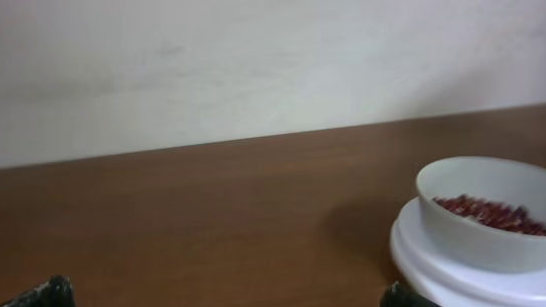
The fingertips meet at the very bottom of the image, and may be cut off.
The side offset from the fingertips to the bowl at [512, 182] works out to 10 inches right.
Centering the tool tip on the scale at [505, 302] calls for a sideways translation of 8 inches right.
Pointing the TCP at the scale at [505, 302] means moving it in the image down.
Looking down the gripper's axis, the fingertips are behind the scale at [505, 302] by 4 inches.
